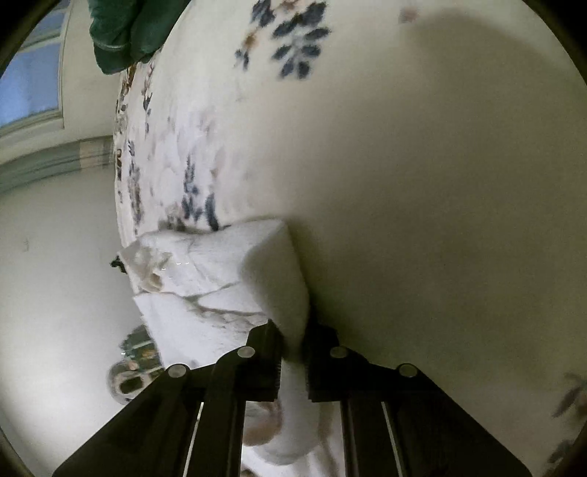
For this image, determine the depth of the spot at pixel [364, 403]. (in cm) 5.3
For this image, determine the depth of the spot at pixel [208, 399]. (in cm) 5.5
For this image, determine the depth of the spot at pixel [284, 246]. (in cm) 9.9
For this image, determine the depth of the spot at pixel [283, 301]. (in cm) 9.7
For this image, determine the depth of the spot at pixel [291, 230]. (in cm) 10.2
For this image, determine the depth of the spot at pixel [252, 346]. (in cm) 8.4
